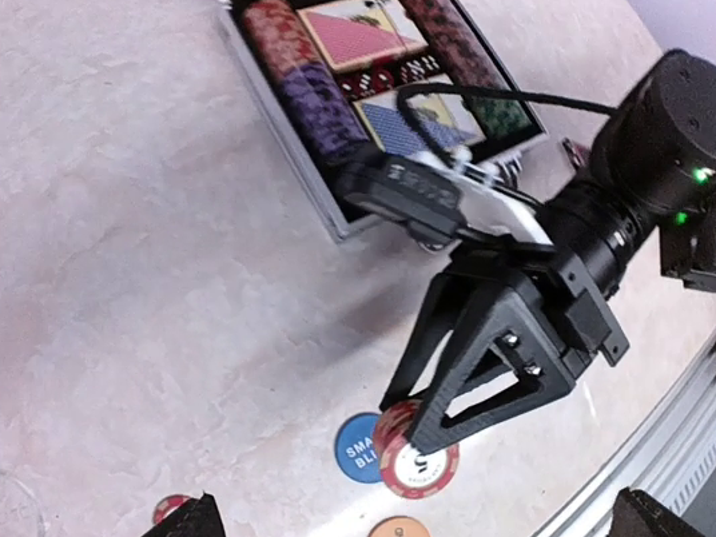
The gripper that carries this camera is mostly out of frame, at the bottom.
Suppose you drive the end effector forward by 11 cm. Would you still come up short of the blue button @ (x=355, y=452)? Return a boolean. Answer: true
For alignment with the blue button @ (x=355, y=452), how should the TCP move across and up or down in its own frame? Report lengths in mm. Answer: left 36 / down 142
